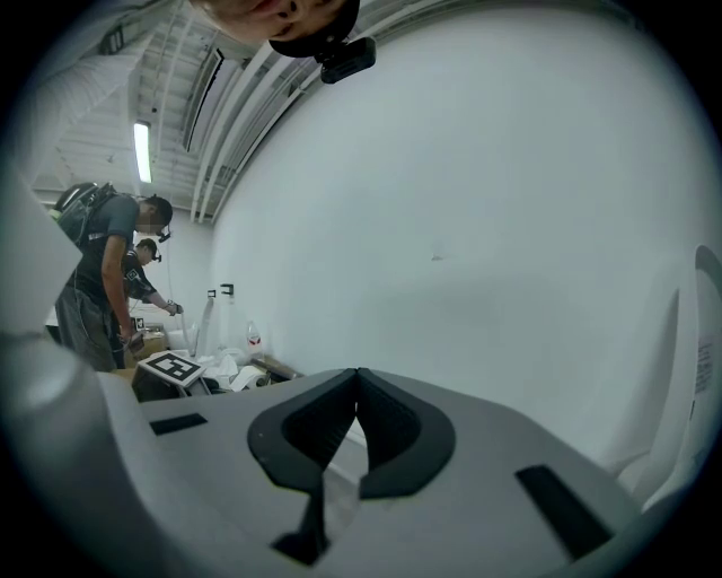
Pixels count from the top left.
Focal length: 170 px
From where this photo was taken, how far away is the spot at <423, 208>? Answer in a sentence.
The estimated depth of the spot at <423, 208> from the camera is 38.6 centimetres.
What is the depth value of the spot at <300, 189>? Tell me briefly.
The spot at <300, 189> is at a depth of 70.4 centimetres.
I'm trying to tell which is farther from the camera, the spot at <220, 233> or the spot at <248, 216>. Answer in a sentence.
In terms of distance to the camera, between the spot at <220, 233> and the spot at <248, 216> the larger belongs to the spot at <220, 233>.
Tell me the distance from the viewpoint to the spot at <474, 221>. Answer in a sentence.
From the viewpoint of this photo, the spot at <474, 221> is 31.8 centimetres away.
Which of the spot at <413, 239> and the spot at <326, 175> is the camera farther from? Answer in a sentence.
Checking the spot at <413, 239> against the spot at <326, 175>, the farther from the camera turns out to be the spot at <326, 175>.
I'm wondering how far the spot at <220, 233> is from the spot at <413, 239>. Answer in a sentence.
The spot at <220, 233> lies at a distance from the spot at <413, 239> of about 228.0 centimetres.
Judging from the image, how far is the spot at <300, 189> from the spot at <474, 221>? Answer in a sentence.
Between the spot at <300, 189> and the spot at <474, 221>, the distance is 72.4 centimetres.
